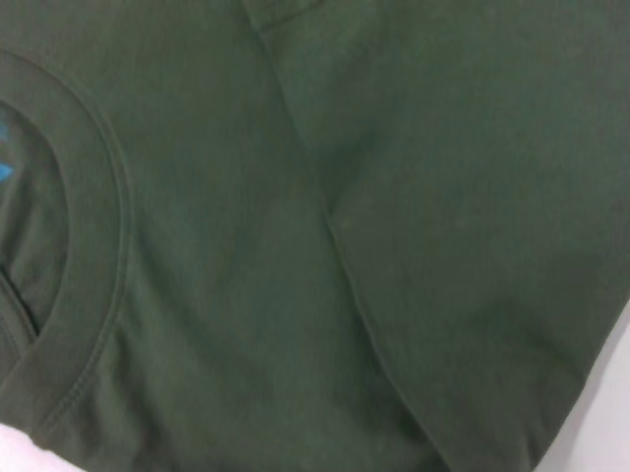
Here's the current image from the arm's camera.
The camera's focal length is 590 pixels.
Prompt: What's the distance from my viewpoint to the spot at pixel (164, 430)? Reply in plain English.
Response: In this image, the depth of the spot at pixel (164, 430) is roughly 21.5 cm.

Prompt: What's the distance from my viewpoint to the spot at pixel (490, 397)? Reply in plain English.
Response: In this image, the depth of the spot at pixel (490, 397) is roughly 20.6 cm.

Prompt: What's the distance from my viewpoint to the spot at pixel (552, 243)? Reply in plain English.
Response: In this image, the depth of the spot at pixel (552, 243) is roughly 21.3 cm.

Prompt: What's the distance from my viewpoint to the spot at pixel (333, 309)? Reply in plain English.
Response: In this image, the depth of the spot at pixel (333, 309) is roughly 21.8 cm.

